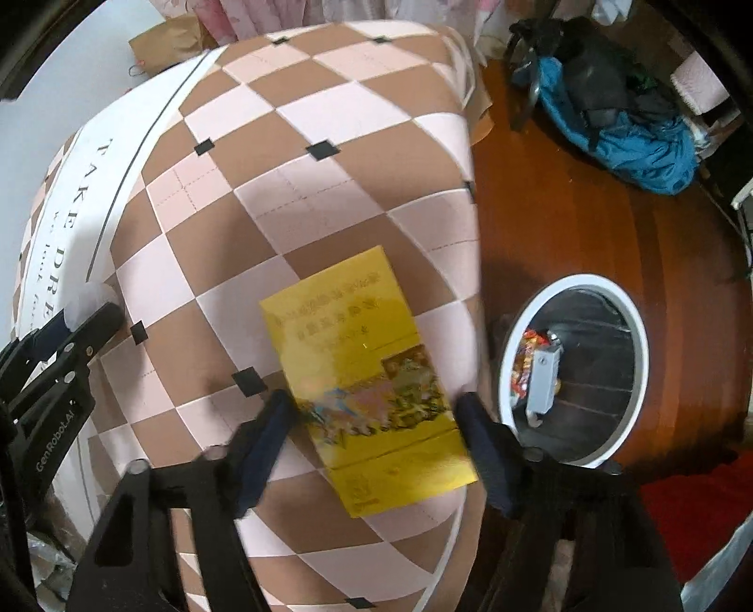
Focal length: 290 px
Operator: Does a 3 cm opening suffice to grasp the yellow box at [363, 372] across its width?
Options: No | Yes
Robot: No
